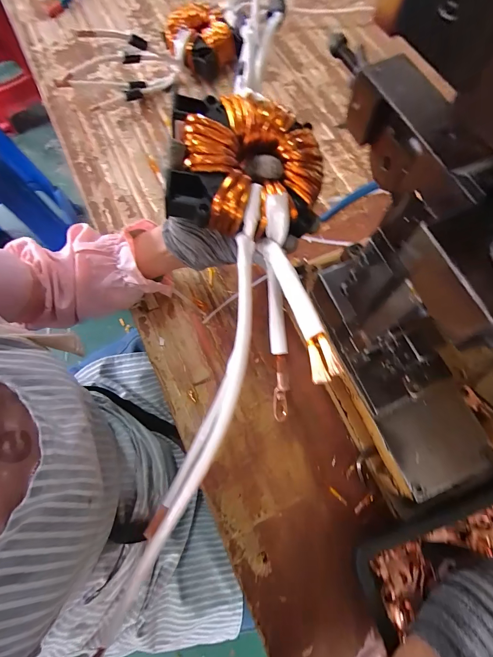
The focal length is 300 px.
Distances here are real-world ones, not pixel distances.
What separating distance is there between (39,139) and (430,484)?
187.1 centimetres

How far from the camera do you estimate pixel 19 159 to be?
1025mm

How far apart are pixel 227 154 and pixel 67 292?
251mm

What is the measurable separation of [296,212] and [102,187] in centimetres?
35.3

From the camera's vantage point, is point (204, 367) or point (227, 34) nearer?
point (204, 367)

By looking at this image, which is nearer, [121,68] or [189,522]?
[189,522]

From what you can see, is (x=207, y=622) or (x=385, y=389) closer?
(x=385, y=389)

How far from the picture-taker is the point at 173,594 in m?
0.42

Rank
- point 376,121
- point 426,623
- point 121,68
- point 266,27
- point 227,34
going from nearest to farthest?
point 376,121 < point 426,623 < point 266,27 < point 227,34 < point 121,68

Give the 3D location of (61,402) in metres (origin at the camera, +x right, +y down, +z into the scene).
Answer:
(-0.153, 0.061, 0.247)

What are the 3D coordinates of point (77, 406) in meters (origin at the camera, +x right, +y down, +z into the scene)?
(-0.147, 0.068, 0.260)

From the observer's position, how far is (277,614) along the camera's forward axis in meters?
0.29

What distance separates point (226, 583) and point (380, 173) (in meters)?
0.56

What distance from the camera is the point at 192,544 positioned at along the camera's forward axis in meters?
0.47

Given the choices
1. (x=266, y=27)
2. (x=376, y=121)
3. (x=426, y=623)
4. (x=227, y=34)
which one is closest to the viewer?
(x=376, y=121)

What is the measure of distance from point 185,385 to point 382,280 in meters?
0.26

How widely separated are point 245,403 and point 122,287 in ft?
0.67

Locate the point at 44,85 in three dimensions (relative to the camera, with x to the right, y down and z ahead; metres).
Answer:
(-0.358, -0.428, 0.540)

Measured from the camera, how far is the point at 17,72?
56.94 inches

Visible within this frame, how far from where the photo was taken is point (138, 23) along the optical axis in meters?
0.60

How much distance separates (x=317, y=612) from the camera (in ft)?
0.97

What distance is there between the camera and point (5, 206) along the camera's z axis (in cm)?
111.9

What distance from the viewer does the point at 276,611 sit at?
0.30m
